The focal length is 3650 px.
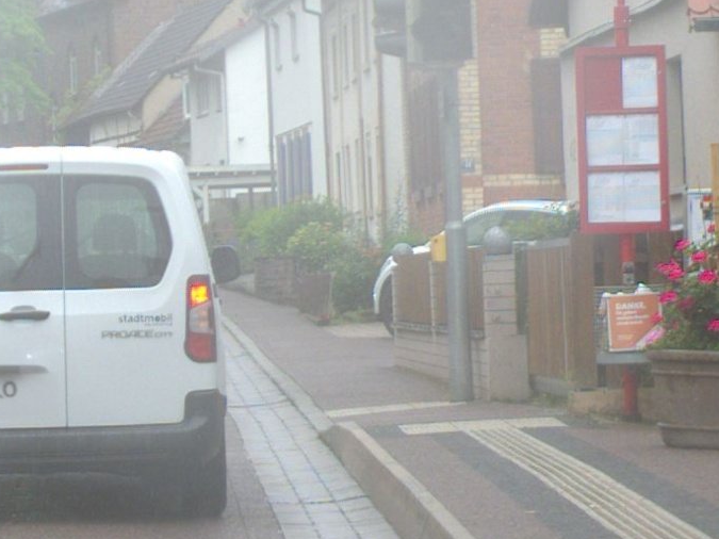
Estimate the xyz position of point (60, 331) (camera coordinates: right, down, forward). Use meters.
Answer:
(-1.36, 0.28, 16.58)

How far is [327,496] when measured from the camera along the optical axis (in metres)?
18.8

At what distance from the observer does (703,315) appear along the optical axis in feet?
60.4

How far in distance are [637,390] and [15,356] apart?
5.74 meters

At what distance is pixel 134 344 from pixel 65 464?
63 centimetres

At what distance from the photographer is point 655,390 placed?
69.8 feet

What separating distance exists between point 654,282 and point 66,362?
5.58 meters

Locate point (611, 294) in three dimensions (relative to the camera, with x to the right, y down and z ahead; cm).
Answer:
(147, 14, 2127)

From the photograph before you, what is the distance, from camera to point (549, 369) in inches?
992

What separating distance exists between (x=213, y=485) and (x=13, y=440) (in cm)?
111

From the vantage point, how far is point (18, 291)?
54.5ft

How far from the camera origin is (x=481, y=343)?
25922 millimetres

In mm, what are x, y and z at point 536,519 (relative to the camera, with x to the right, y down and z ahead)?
(716, 1005, 14811)

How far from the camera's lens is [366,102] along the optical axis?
77790mm

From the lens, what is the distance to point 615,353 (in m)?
21.4

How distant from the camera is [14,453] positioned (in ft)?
54.2
